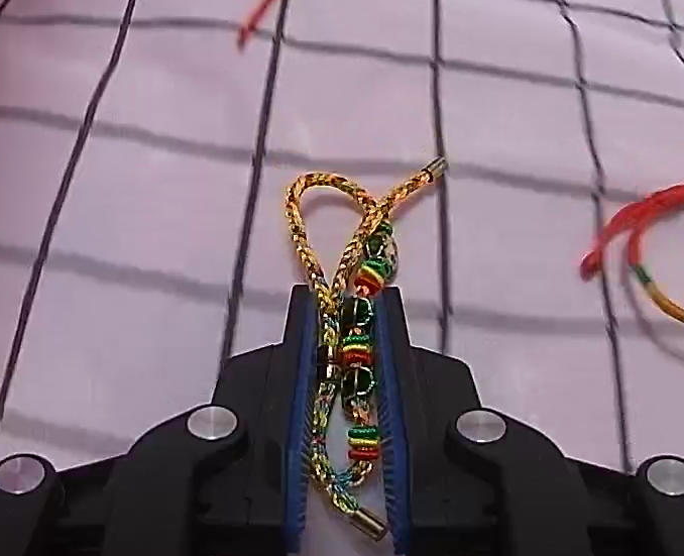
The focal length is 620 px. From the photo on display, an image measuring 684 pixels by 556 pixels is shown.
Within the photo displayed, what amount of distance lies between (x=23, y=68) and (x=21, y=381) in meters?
0.091

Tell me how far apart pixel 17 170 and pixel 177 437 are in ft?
0.323

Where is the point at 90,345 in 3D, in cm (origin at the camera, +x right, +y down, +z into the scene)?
(-5.6, 1.7, 13.0)

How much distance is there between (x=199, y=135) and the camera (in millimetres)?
153

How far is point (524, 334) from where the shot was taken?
146 mm

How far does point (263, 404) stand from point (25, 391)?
0.066 meters

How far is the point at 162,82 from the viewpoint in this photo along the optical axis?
15.8 centimetres

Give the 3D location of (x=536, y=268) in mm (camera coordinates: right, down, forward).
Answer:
(49, -1, 153)

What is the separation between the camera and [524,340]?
5.74 inches

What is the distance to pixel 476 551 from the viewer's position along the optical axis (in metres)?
0.074

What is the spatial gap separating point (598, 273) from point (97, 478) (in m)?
0.130

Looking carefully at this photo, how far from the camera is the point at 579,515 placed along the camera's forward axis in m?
0.068

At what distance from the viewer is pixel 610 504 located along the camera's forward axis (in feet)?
0.245

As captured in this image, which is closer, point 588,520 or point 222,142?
point 588,520

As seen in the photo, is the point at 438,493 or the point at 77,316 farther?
the point at 77,316

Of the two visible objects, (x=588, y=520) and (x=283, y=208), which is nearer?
(x=588, y=520)

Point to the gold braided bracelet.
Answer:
(345,271)

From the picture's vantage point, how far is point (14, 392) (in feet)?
0.405
